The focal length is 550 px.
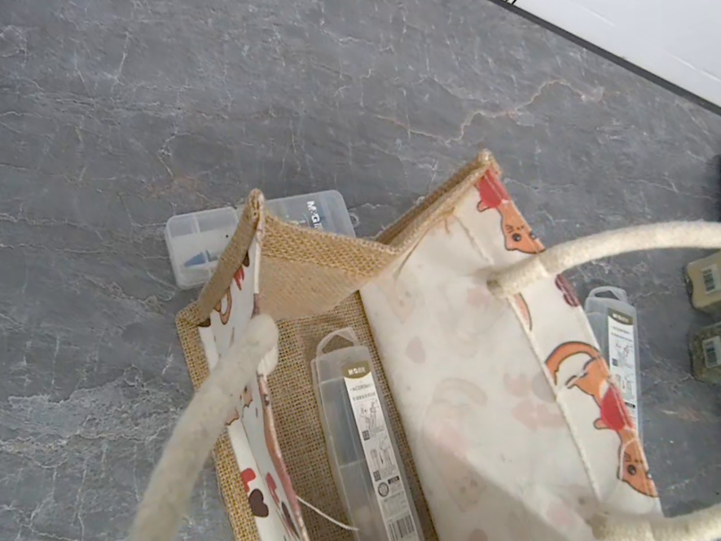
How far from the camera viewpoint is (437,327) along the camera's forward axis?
0.33 metres

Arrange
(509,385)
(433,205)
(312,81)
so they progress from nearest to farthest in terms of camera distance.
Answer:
(433,205)
(509,385)
(312,81)

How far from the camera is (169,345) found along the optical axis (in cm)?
31.6

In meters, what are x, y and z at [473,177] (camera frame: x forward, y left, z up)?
(0.260, -0.050, 0.039)

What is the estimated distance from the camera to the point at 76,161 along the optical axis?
0.33 m

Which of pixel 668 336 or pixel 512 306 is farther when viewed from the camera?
pixel 668 336

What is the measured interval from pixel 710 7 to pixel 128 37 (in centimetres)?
54.8

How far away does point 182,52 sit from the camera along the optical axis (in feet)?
1.27

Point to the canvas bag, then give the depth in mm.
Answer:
[445, 388], 330 mm

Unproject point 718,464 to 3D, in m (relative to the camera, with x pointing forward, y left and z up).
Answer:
(0.469, -0.278, -0.145)

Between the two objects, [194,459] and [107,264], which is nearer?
[194,459]

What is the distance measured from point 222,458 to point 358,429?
80 mm

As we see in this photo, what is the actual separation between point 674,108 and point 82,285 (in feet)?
1.93

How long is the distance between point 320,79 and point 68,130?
0.19m

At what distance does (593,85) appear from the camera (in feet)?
1.86

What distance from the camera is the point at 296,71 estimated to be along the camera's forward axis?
1.397 feet

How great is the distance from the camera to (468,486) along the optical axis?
0.32 meters

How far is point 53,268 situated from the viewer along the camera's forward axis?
30.2 cm

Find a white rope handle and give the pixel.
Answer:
(157, 524)
